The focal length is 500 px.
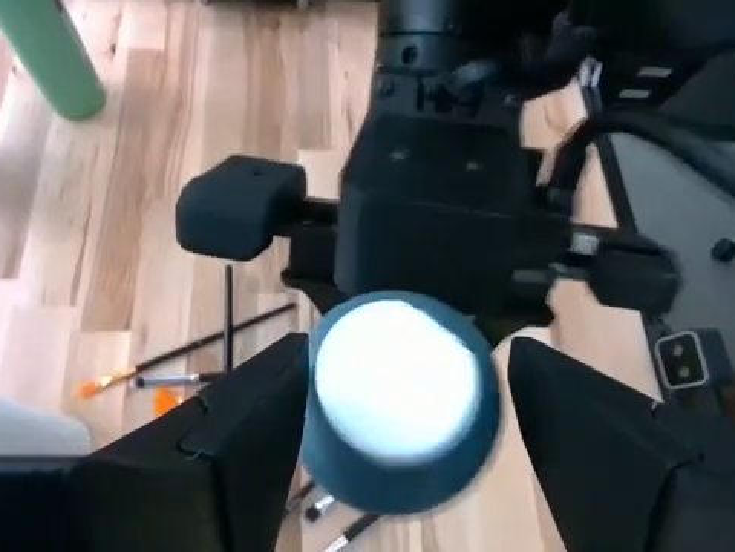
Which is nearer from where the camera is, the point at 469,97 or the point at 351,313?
the point at 351,313

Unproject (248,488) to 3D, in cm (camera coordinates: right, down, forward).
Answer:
(-1.7, 3.0, 6.9)

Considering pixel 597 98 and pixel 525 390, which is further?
pixel 597 98

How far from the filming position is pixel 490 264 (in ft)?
0.417

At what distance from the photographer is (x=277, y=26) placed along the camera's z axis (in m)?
0.529

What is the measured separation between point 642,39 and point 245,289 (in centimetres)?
35.0

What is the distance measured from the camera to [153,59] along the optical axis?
0.490 m

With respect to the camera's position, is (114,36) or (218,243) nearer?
(218,243)

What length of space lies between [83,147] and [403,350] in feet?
1.511

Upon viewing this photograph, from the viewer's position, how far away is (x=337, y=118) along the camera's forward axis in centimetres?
49.4

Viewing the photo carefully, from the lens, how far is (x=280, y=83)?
19.72 inches

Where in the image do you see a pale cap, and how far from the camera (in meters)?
(395, 382), 0.082 meters

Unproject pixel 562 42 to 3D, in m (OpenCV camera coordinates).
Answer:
(0.053, -0.064, 0.134)

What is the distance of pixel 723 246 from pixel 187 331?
66.40 inches

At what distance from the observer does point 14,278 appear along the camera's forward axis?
392mm

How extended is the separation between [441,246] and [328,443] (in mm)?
60

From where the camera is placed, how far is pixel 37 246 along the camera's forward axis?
1.324 feet

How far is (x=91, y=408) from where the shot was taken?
14.36 inches
